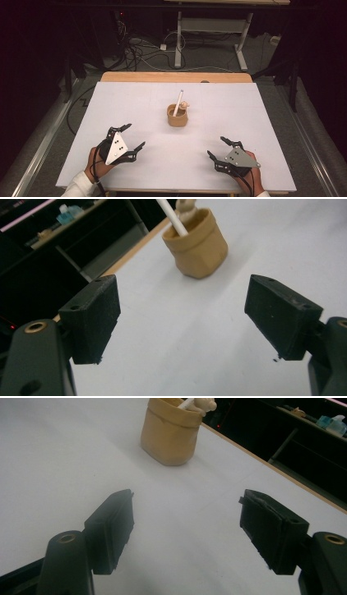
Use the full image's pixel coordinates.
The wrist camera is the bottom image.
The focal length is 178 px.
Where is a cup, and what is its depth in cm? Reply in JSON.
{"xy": [171, 434], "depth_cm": 22.8}
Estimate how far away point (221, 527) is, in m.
0.197
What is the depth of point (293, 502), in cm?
30.4
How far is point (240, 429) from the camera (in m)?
1.640
